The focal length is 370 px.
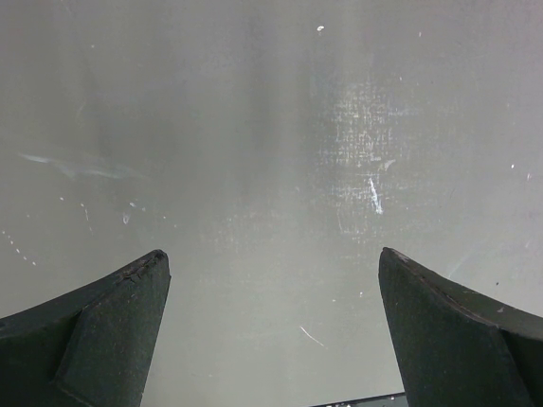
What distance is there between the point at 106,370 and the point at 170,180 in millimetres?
153

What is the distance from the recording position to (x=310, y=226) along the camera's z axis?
0.842ft

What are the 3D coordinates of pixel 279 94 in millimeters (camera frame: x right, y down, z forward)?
(5, -67, 228)

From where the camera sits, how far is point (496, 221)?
0.28 m

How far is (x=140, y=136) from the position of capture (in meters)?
0.22

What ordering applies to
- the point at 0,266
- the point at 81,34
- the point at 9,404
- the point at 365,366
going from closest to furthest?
the point at 9,404 → the point at 81,34 → the point at 0,266 → the point at 365,366

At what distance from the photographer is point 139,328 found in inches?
4.57

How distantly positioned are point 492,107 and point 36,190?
300mm

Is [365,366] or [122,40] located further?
[365,366]

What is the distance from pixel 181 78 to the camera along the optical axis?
0.22 meters

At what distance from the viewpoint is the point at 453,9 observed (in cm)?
22.8

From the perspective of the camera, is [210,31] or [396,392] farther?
[396,392]

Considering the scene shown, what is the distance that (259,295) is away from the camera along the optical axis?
267 mm

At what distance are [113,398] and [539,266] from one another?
12.81 inches

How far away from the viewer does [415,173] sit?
25.6 cm

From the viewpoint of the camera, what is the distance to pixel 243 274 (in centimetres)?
26.0

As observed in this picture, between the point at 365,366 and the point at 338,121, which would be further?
the point at 365,366

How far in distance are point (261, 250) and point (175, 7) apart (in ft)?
0.52

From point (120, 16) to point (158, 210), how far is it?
4.47 inches

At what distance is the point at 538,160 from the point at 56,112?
32.4 centimetres

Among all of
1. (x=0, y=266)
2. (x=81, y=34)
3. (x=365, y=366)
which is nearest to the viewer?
(x=81, y=34)

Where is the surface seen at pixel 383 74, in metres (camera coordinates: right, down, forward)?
(0.070, -0.081, 0.234)

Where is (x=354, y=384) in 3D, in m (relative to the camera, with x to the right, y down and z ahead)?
(0.069, 0.151, 0.303)
